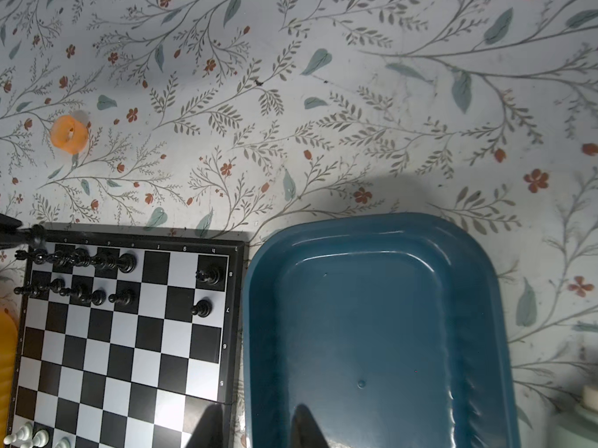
Measure the sideways offset of the blue tray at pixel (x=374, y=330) from the jaws.
A: left 10 cm
B: right 10 cm
B: right 10 cm

sideways offset the black pawn at pixel (x=200, y=309) vs gripper
A: right 5 cm
B: left 5 cm
B: left 5 cm

Along the line the hand is pointing, how far ahead of the fingertips does the black pawn at pixel (x=200, y=309) lie?
A: 63 cm
B: 16 cm
C: 32 cm
B: 16 cm

